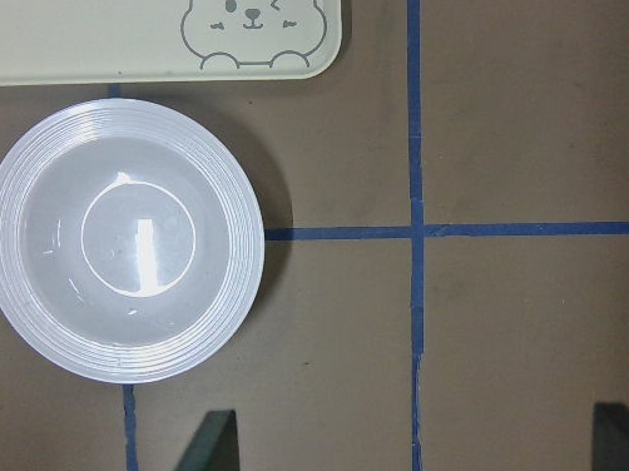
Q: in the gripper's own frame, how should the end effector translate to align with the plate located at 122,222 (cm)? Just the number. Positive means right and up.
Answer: -21.5, +1.8
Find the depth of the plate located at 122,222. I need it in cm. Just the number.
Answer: 47.4
